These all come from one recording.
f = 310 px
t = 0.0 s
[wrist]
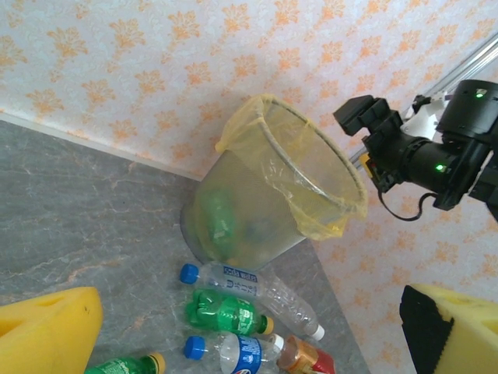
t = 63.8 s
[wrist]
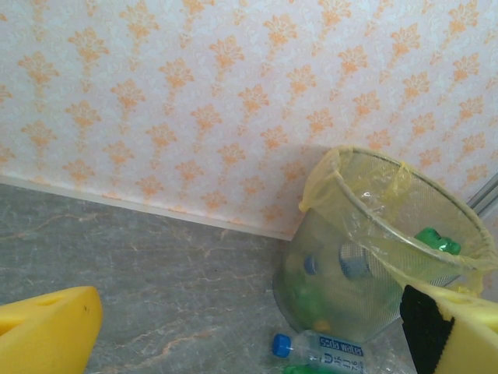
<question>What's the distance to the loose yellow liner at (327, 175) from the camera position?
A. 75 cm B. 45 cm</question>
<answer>B.</answer>
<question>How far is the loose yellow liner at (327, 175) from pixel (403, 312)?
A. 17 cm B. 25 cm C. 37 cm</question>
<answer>C.</answer>
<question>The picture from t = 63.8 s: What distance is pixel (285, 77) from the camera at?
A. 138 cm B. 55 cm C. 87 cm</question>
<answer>B.</answer>
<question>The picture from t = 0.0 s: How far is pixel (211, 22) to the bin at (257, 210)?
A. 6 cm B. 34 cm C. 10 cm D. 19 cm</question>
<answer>B.</answer>
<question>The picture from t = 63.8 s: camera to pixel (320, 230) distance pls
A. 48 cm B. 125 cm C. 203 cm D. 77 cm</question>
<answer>A.</answer>
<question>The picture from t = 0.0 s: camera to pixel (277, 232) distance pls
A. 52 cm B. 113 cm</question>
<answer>A.</answer>
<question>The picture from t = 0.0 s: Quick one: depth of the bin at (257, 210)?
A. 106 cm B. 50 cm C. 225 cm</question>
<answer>B.</answer>
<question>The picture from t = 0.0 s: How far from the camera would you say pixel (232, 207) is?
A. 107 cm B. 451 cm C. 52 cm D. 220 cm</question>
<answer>C.</answer>
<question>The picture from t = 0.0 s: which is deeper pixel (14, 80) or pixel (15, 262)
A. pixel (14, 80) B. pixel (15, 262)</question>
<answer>A.</answer>
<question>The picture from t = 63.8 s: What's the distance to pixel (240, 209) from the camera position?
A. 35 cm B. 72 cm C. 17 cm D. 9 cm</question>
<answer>B.</answer>
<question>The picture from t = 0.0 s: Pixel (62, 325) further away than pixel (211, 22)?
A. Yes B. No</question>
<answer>B.</answer>
